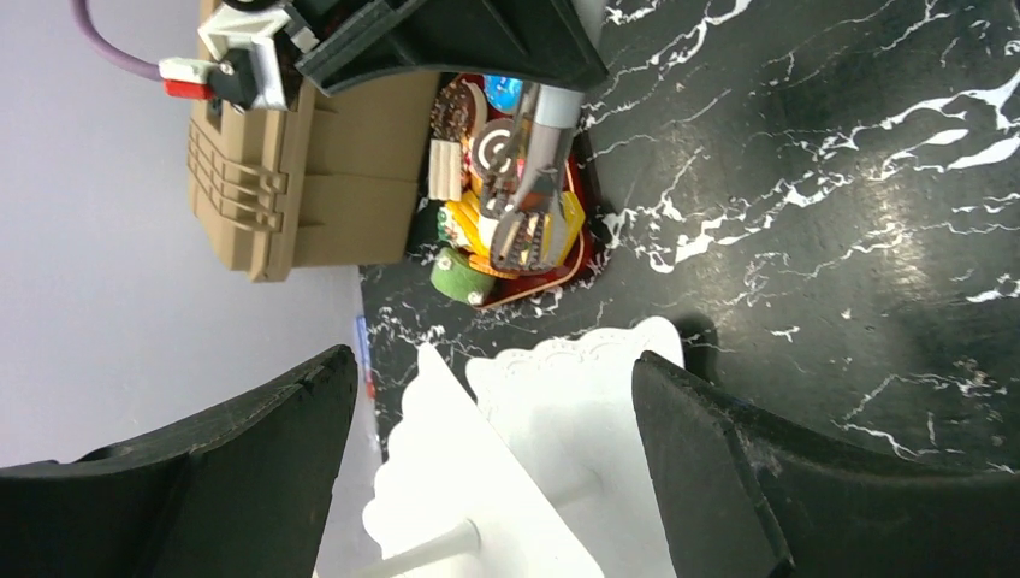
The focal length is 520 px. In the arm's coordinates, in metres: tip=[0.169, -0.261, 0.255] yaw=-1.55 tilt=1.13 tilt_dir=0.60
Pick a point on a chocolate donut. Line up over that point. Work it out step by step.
Chocolate donut: pixel (486, 141)
Where the gripper would land: (805, 320)
Error right in the image ≈ -0.246 m
Error up in the image ≈ 0.146 m
Image right, in the arm's axes = (cos(yaw), sin(yaw)) = (cos(-1.55), sin(-1.55)) = (0.021, -1.000)
Image up, in the arm's axes = (-sin(yaw), cos(yaw)) = (1.000, 0.021)
Move = error right × image right + error up × image up = -0.246 × (0.021, -1.000) + 0.146 × (1.000, 0.021) = (0.141, 0.249) m
Target = tip + move = (0.169, -0.261) + (0.141, 0.249) = (0.310, -0.012) m
Length of the move = √(0.141² + 0.249²) = 0.286 m
Already lined up (within 0.02 m)? 0.286 ≥ 0.02, so no
